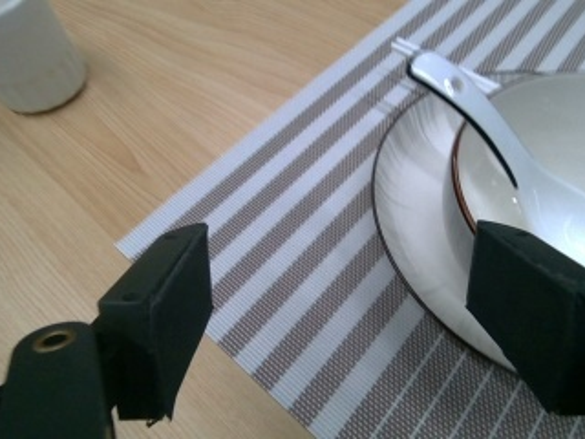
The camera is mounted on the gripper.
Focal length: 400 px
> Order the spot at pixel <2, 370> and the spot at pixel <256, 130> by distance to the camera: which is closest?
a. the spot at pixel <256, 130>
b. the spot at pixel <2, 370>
b.
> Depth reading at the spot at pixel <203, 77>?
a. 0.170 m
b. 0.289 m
b.
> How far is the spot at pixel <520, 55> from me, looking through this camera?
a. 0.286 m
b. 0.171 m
a.
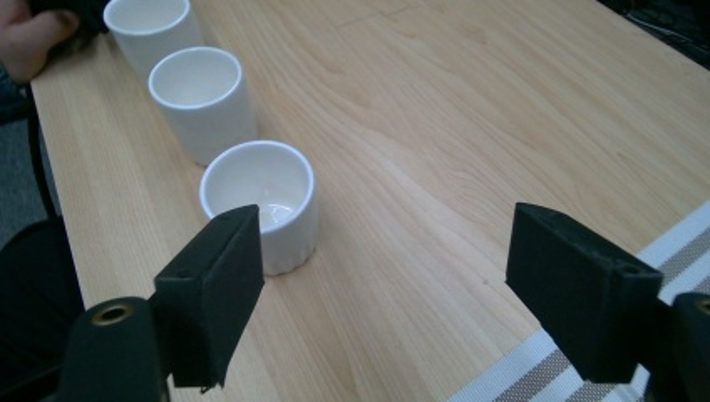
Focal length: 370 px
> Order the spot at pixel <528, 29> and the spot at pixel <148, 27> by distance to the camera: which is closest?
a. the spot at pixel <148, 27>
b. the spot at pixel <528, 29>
a.
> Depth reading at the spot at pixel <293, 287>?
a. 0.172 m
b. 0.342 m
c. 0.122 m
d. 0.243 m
d.
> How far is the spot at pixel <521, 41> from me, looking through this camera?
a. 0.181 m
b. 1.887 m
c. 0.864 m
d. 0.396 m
d.
